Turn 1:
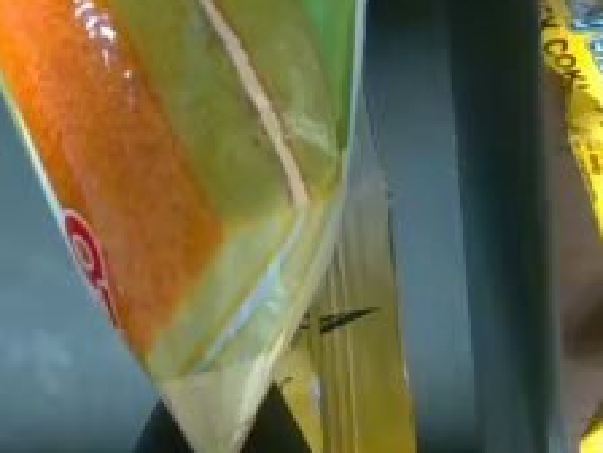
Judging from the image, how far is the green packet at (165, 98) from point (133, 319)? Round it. 2 cm.
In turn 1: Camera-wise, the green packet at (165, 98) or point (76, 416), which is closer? The green packet at (165, 98).
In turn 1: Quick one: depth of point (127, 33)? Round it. 7 cm.
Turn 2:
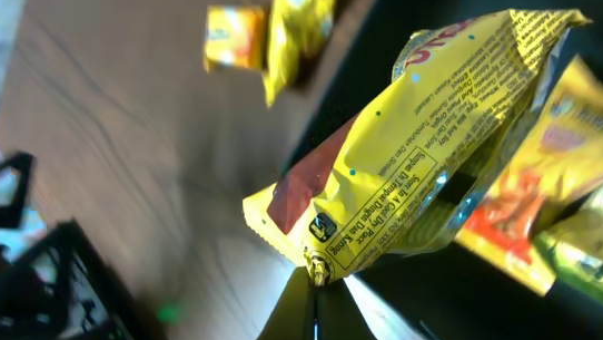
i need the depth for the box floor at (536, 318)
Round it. 22 cm.
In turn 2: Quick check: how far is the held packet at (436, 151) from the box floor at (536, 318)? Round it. 19 cm.
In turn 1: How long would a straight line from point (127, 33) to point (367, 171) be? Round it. 5 cm.
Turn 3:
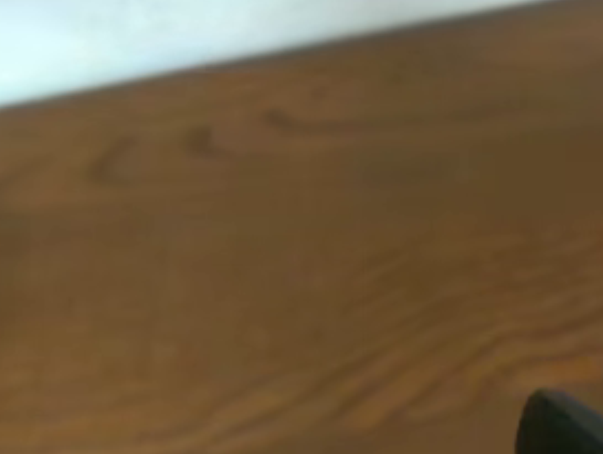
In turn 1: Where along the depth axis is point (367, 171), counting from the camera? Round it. 12 cm.
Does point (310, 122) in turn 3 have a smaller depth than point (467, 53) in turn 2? No.
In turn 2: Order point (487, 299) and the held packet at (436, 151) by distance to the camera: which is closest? The held packet at (436, 151).
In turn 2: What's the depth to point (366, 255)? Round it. 9 cm.
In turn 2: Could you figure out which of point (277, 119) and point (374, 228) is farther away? Point (277, 119).
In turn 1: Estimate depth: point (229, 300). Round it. 8 cm.
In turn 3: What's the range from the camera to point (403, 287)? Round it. 60 cm.
